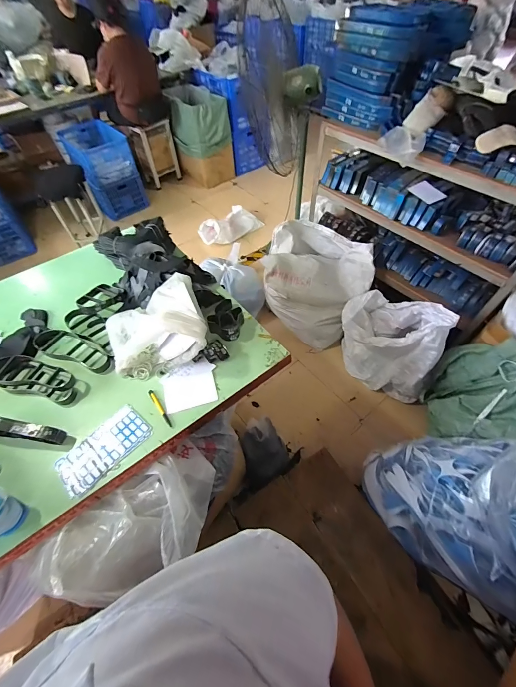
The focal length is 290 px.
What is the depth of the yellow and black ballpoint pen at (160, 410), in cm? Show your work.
Edges: (149, 390), (171, 426)
Actual span across the view ≈ 12.4 cm
Span in pixels = √((171 - 149)² + (426 - 390)²) = 42 px
Depth = focal length × actual span / span in pixels = 290 × 12.4 / 42 = 85.6 cm
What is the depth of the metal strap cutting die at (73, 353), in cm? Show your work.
Edges: (35, 337), (113, 363)
Actual span across the view ≈ 27.2 cm
Span in pixels = √((113 - 35)² + (363 - 337)²) = 82 px
Depth = focal length × actual span / span in pixels = 290 × 27.2 / 82 = 96.2 cm
